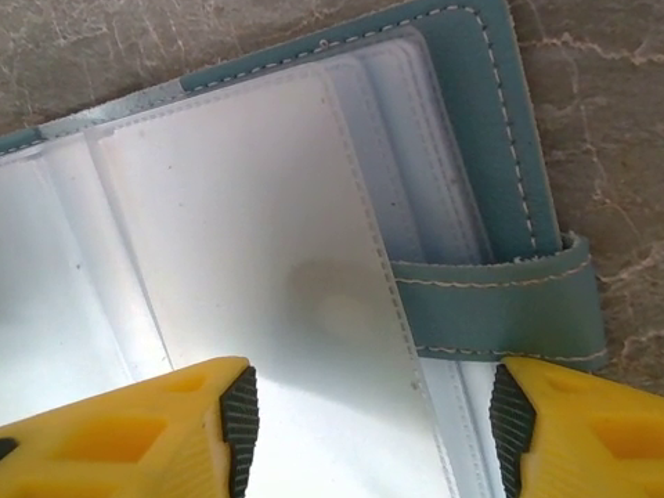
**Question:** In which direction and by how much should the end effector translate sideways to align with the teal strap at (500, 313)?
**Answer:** 19 mm to the right to line up with the teal strap at (500, 313).

